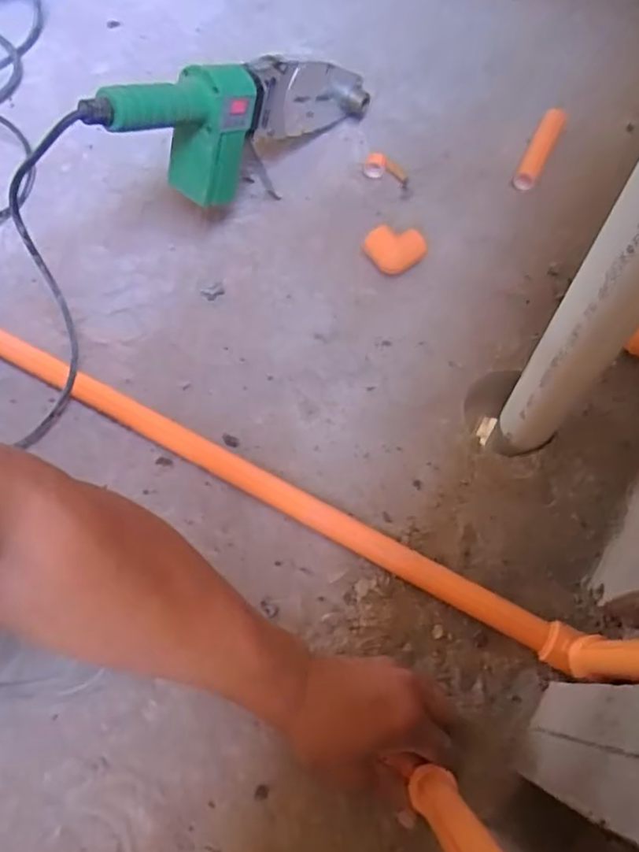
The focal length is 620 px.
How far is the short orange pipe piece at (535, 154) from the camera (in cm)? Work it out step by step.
Edge pixels: (558, 108), (519, 190)
Physical span: about 10.4 cm
Apparent span = sqrt((558 - 519)^2 + (190 - 108)^2) = 91 px
Depth = focal length * physical span / apparent span = 620 * 10.4 / 91 = 70.9 cm
